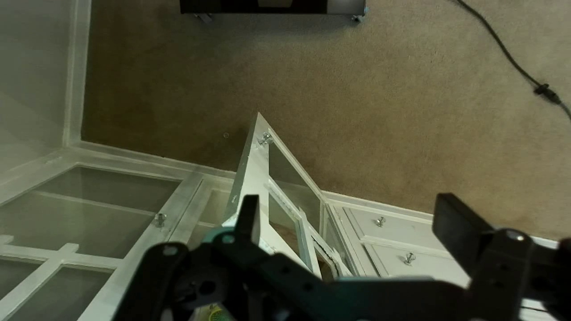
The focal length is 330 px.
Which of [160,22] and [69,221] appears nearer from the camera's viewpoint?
[69,221]

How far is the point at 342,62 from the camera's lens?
1.163 m

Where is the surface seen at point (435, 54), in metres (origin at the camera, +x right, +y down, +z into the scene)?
(0.525, -0.385, 1.165)

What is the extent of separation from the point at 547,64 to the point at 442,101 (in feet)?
1.276

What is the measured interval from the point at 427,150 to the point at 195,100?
90.9 cm

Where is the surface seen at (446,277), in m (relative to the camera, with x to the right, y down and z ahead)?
(0.450, 0.325, 0.928)

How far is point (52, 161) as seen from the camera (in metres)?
1.099

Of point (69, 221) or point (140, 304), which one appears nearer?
point (140, 304)

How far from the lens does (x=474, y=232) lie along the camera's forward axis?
126 millimetres

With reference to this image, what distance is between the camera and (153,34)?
1.120m

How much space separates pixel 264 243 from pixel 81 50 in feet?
3.618

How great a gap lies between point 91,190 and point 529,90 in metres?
1.557

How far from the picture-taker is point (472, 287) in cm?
8.3

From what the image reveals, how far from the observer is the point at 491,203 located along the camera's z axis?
1.367m

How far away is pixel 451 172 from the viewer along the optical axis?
1.315 m

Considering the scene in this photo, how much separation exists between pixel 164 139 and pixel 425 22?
3.379 feet

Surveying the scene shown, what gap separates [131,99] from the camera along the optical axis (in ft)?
3.909

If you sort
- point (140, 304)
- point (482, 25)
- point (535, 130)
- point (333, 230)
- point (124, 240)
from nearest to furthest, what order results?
point (140, 304) < point (124, 240) < point (333, 230) < point (482, 25) < point (535, 130)

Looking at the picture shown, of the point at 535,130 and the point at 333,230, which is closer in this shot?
the point at 333,230

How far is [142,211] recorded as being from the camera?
3.142 ft

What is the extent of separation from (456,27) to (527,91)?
1.230 ft

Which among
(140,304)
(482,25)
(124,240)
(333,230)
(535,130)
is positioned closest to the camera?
(140,304)

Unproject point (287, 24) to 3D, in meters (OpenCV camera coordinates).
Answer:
(0.000, -0.473, 1.119)
